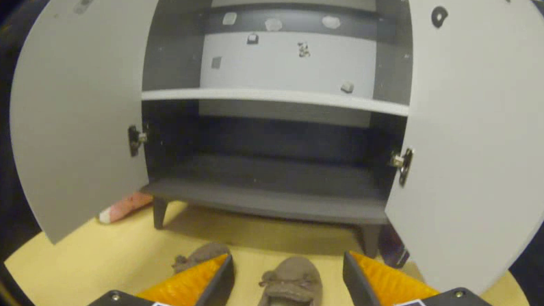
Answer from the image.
In three-dimensional space, how far apart are the yellow floor located at column 122, row 250 and the dark bottom shelf located at column 265, row 179? Answer in m.
Answer:
Just about 0.372 m.
Let me know the depth of the dark bottom shelf located at column 265, row 179. Answer in m.
Answer:
It's about 0.469 m away.
What is the distance between the camera and the yellow floor located at column 122, row 250? Answer in m.
Answer:
I'd say 0.340 m.
